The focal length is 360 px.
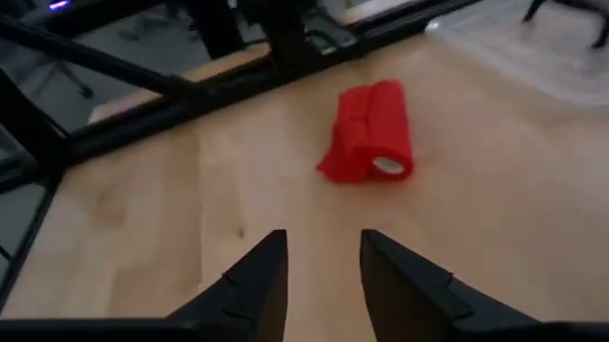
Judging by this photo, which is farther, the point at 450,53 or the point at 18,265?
the point at 450,53

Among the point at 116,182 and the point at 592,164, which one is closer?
the point at 592,164

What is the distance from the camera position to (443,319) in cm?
6.0

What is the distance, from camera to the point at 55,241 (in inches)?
15.06

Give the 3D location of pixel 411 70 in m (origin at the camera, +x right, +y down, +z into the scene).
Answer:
(0.126, -0.120, 0.443)

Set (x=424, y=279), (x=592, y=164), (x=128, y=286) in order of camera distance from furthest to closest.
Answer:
(x=128, y=286), (x=592, y=164), (x=424, y=279)

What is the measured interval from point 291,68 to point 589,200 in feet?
1.180

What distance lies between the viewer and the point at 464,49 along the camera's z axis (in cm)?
43.0

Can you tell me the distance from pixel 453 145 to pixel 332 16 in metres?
0.273

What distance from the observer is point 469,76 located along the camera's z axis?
15.74 inches

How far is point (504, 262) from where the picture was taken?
0.239 m

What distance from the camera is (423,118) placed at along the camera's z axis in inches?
14.57

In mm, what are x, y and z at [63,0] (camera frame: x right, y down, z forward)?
(-512, -362, 756)

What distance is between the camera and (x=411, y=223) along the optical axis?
280 millimetres

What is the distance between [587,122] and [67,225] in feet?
1.699

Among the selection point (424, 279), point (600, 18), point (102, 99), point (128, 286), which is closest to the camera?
point (424, 279)

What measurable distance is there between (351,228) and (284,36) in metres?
0.293

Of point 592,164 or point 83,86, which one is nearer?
point 592,164

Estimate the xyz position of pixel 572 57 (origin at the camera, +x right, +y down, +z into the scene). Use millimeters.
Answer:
(260, -110, 366)

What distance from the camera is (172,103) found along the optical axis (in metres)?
0.515

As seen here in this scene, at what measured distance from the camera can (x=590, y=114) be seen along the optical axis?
313 mm

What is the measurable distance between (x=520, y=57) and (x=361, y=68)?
17.7 cm

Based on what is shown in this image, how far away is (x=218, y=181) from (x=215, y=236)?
0.252 ft
